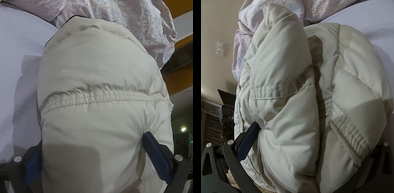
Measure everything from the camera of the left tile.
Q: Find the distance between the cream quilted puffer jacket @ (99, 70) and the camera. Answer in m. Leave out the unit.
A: 0.095
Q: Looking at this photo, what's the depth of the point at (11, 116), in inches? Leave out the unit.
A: 4.2
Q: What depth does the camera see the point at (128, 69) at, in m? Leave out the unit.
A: 0.104
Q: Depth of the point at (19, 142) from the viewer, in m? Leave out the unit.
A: 0.103
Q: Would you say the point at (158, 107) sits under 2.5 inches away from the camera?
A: No
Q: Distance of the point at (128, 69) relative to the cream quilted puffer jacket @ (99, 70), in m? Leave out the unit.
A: 0.029
